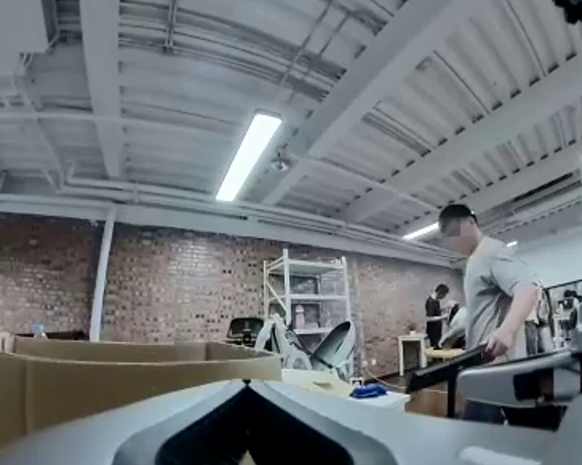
How far into the scene is the spot at column 152, row 155, counting from the camera? No need to be exact. Use a full sentence. Answer: In camera coordinates, the spot at column 152, row 155 has a depth of 2.5 metres.
Of the two, the spot at column 216, row 120 and the spot at column 358, row 157, which one is farther back? Use a full sentence. Answer: Seen from the camera, of the spot at column 216, row 120 and the spot at column 358, row 157 the further one is the spot at column 358, row 157.
what is distance of the spot at column 39, row 313 to the camera
No need to be exact. Use a full sentence. Answer: The spot at column 39, row 313 sits 1.7 metres from the camera.
Between the spot at column 307, row 290 and the spot at column 365, row 123, which is further from where the shot was taken? Use a full sentence. Answer: Of the spot at column 365, row 123 and the spot at column 307, row 290, the camera is farther from the spot at column 307, row 290.
Work out how far the spot at column 91, row 323 is from the camera's viewpoint. No need to be exact. Use a full sentence. Answer: From the look of it, the spot at column 91, row 323 is 1.9 metres from the camera.
